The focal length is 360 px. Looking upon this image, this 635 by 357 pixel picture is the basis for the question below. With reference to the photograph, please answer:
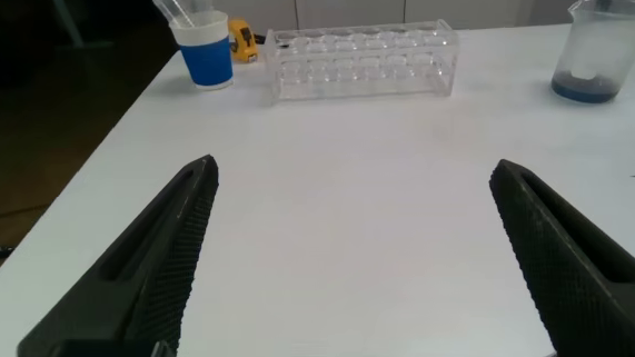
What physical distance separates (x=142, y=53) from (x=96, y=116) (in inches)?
34.49

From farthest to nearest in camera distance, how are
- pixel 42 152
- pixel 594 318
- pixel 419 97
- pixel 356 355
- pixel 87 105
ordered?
pixel 87 105, pixel 42 152, pixel 419 97, pixel 356 355, pixel 594 318

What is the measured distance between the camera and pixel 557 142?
0.38 metres

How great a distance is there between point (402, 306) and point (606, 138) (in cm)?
31.0

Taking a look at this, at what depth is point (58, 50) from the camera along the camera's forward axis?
9.318 ft

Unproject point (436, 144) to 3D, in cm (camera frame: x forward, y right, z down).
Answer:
(38.8, 12.9, -3.7)

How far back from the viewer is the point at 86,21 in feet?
9.77

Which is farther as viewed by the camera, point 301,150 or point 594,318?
point 301,150

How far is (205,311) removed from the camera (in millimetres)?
252

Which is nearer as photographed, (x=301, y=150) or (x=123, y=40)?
(x=301, y=150)

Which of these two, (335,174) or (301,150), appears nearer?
(335,174)

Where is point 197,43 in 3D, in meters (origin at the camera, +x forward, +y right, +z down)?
(0.475, -0.158, -0.177)

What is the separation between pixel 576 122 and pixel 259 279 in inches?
15.23

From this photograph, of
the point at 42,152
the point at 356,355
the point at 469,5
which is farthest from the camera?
the point at 42,152

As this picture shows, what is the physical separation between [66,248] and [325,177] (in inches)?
9.33

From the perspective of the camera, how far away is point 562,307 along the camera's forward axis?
8.1 centimetres

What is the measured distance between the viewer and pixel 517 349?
218 mm

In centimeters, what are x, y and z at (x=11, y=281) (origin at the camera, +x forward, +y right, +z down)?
(28.4, -24.3, 8.2)

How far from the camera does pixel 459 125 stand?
1.353 feet

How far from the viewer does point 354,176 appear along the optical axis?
1.165 feet

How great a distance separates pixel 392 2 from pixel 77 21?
284.7 cm

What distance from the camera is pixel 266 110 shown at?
1.528ft

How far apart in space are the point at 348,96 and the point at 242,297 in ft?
1.01
